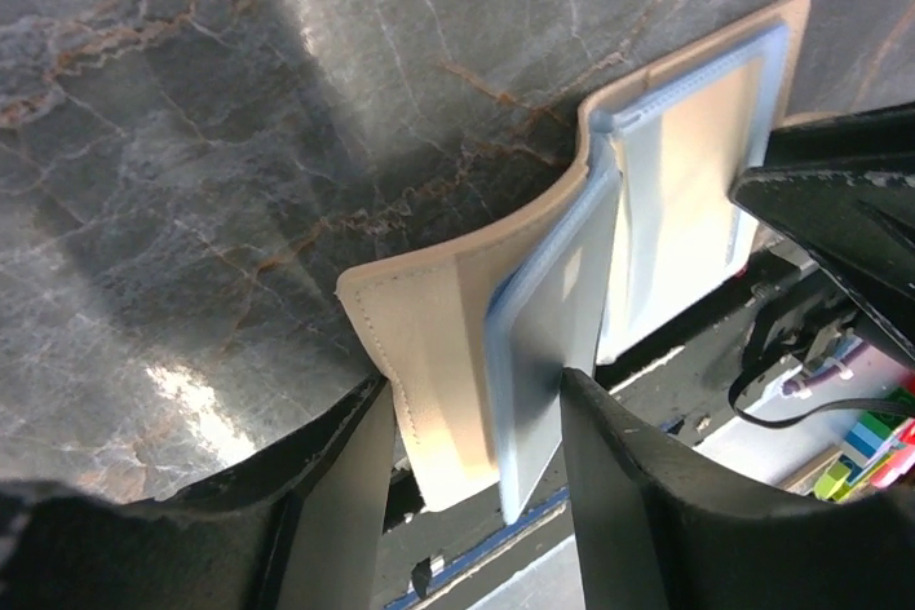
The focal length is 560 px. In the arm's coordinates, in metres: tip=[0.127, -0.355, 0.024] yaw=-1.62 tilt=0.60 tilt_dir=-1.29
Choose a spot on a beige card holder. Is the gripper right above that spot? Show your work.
Beige card holder: pixel (414, 296)
Going straight down, the gripper lands at: (478, 381)
Offset right in the picture ≈ -0.012 m
Offset up in the picture ≈ 0.029 m
Picture right, in the arm's axes = (cos(yaw), sin(yaw)) = (cos(-1.62), sin(-1.62)) = (-0.049, -0.999)
Picture up, in the arm's axes = (-sin(yaw), cos(yaw)) = (0.999, -0.049)
Move = offset right × picture right + offset up × picture up = -0.012 × (-0.049, -0.999) + 0.029 × (0.999, -0.049) = (0.030, 0.011) m
Target = tip + move = (0.127, -0.355) + (0.030, 0.011) = (0.157, -0.344) m
Length of the move = √(0.030² + 0.011²) = 0.032 m
Lined up (within 0.02 m)? 0.032 ≥ 0.02, so no
